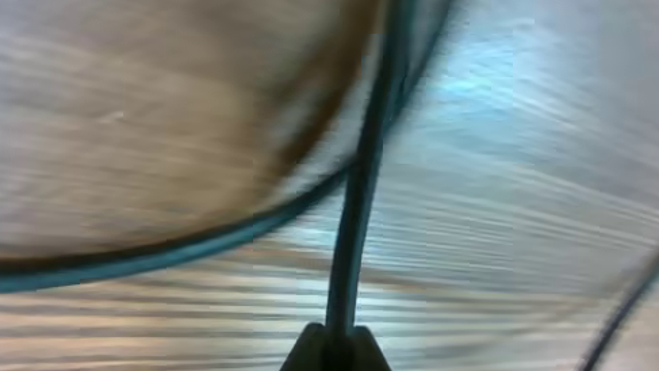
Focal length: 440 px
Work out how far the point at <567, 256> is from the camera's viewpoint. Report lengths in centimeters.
16.6 cm.
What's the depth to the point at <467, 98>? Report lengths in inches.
4.3 in.
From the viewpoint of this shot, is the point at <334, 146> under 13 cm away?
Yes.
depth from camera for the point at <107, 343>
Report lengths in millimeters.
109 mm.
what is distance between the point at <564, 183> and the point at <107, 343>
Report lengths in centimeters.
14.2 cm.
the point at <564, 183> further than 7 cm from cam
Yes.
